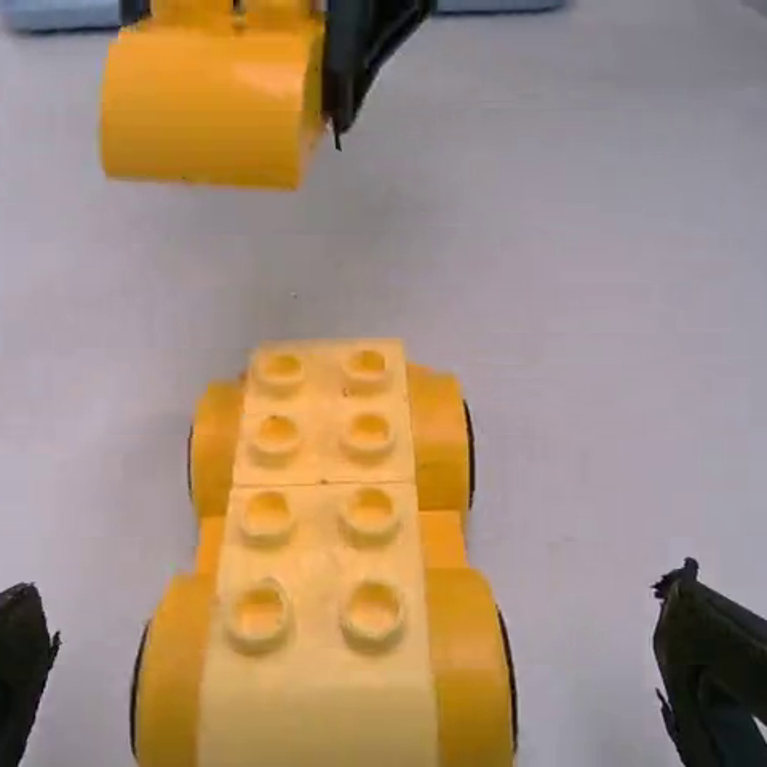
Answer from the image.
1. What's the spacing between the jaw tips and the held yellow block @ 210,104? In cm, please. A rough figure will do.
8 cm
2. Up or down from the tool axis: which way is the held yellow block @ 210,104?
up
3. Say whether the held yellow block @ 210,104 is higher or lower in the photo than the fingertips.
higher
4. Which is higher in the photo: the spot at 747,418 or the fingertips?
the spot at 747,418
